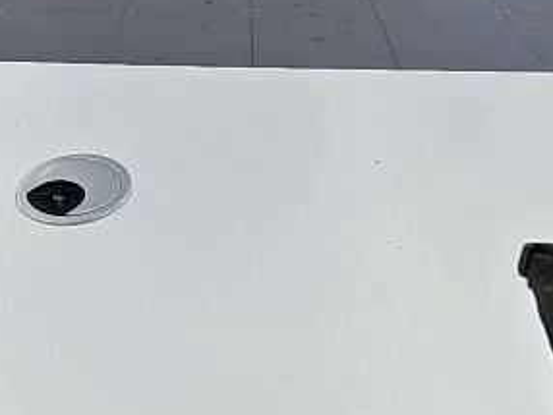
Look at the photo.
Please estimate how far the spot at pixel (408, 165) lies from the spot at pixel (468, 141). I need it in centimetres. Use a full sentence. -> The distance separating the spot at pixel (408, 165) and the spot at pixel (468, 141) is roughly 4.5 cm.
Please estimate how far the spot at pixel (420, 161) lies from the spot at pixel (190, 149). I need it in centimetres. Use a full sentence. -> The distance separating the spot at pixel (420, 161) and the spot at pixel (190, 149) is roughly 12.9 cm.
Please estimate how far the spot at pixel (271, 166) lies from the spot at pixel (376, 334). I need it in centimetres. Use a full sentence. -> The distance separating the spot at pixel (271, 166) and the spot at pixel (376, 334) is roughly 11.8 cm.
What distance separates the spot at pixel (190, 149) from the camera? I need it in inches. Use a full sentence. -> Measured from the camera, the spot at pixel (190, 149) is 13.0 in away.
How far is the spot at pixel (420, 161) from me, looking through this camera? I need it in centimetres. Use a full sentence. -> The camera is separated from the spot at pixel (420, 161) by 33.4 cm.
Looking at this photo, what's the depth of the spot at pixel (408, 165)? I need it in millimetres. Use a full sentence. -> From the lens, the spot at pixel (408, 165) is about 330 mm away.
